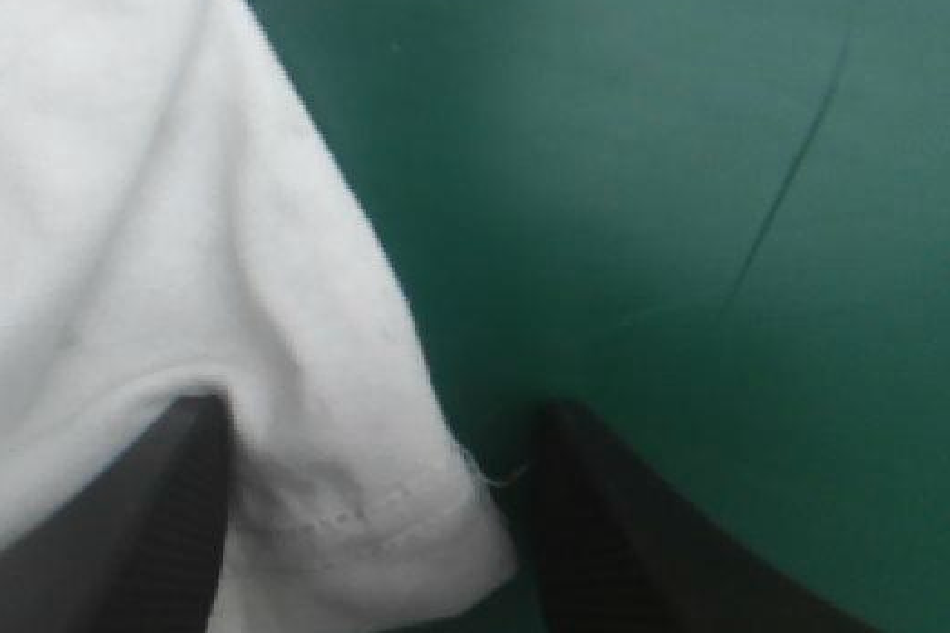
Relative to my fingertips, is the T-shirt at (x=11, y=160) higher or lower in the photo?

Higher

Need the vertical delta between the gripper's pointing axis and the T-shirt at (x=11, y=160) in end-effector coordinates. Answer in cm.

Up 4.3 cm

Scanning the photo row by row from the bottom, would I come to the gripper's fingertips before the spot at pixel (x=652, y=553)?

No

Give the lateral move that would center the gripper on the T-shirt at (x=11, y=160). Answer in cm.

Left 4.3 cm

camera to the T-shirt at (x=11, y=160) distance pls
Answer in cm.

10.6 cm

